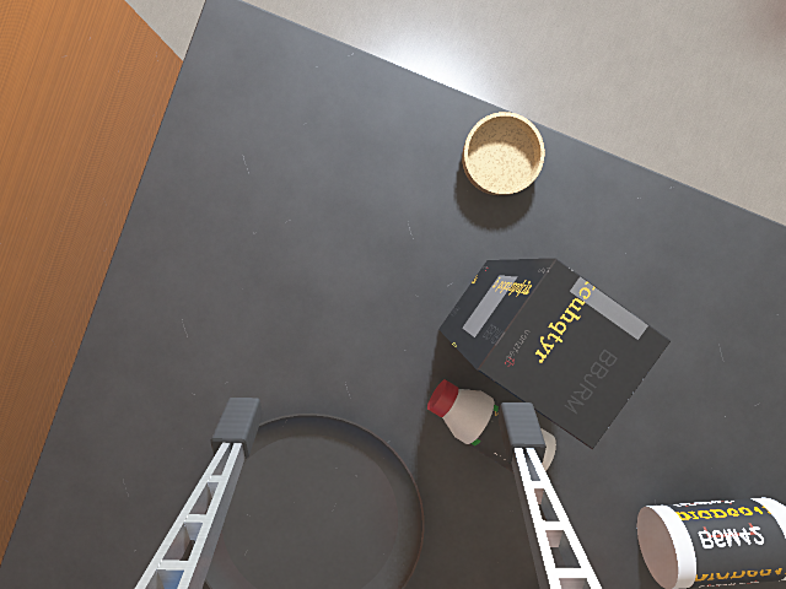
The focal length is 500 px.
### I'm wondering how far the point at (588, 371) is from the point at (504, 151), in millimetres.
235

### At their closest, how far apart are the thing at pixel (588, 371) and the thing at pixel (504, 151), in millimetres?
57

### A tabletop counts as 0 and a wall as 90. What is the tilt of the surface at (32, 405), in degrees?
90

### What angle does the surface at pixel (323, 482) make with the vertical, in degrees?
90

